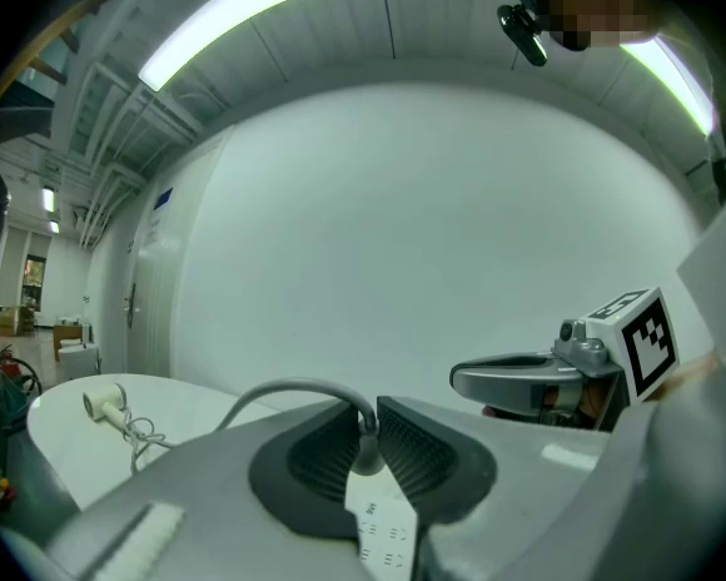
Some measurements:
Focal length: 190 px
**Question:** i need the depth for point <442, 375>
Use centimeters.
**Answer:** around 42.1 centimetres

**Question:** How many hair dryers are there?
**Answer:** Just one

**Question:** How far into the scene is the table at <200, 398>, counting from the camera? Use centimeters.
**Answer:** around 44.1 centimetres

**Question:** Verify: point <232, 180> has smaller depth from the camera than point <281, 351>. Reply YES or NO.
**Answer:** NO

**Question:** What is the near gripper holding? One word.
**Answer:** Powerstrip

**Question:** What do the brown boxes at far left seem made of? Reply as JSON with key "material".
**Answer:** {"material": "cardboard"}

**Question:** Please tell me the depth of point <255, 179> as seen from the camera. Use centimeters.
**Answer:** around 65.4 centimetres

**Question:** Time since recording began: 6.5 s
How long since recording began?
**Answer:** 6.5 seconds

